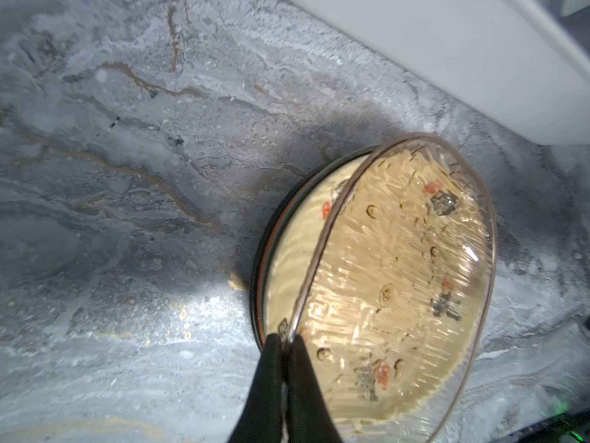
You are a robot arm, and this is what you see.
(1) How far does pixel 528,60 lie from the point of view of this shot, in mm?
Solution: Roughly 121 millimetres
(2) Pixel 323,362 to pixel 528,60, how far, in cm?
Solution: Roughly 17.3 centimetres
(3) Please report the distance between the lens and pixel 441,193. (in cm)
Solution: Roughly 15.9 centimetres
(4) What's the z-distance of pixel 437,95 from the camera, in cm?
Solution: Roughly 18.7 centimetres
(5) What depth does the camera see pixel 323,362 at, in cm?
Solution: Roughly 13.0 centimetres
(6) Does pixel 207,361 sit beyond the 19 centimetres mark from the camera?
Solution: No
